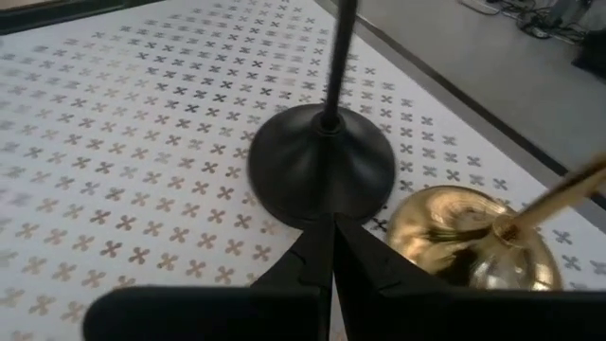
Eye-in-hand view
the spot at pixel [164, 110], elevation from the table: 0in
